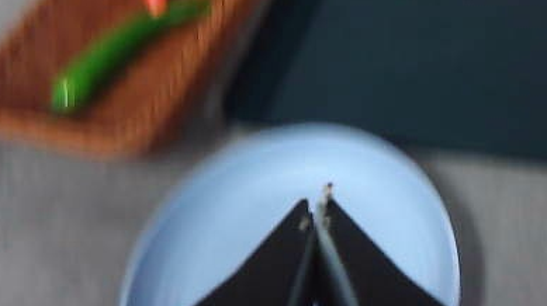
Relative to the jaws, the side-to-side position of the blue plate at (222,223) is 6.3 cm left.
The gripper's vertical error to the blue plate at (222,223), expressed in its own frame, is 16.1 cm down.
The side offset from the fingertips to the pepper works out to 15.6 cm left.
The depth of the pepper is 51.4 cm.
